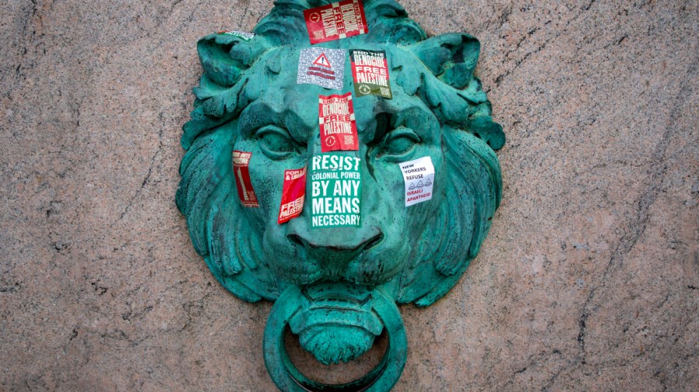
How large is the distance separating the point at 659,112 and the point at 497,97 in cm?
46

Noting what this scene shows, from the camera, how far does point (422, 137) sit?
1.68 m

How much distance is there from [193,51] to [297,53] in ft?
1.26

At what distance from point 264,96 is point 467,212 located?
637mm

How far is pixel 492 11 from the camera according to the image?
1871mm

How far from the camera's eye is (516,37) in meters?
1.86

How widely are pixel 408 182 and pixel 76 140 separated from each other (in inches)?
39.4

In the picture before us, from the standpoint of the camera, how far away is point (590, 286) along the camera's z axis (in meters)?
1.80

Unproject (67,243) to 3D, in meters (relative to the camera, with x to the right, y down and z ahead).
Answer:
(-0.82, 0.14, 1.86)

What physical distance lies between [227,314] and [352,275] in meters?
0.49

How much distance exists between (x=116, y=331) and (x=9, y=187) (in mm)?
531

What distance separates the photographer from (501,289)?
180 cm

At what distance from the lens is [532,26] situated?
186 cm

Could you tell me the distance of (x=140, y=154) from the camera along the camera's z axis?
1.88m

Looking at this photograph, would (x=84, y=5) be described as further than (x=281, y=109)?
Yes

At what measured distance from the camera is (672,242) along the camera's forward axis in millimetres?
1801

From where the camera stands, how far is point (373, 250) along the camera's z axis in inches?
59.5

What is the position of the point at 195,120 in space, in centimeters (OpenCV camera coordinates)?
(-44, -21, 182)

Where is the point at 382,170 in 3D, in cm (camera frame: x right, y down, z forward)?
(8, -7, 164)
